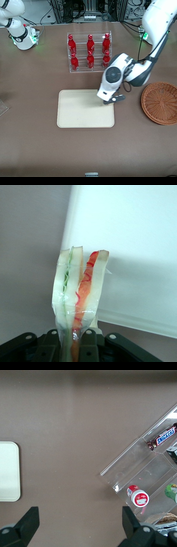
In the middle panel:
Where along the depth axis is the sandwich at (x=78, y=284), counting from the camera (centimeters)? Approximately 12.4 cm.
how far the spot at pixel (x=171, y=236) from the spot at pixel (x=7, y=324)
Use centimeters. Approximately 34.9 cm.
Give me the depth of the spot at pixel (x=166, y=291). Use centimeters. Approximately 25.5 cm.
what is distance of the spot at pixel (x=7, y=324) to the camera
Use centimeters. Approximately 29.3 cm.
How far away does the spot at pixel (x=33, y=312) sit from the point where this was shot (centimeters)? Approximately 28.2 cm.
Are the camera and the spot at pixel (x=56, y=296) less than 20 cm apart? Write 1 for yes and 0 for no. 1
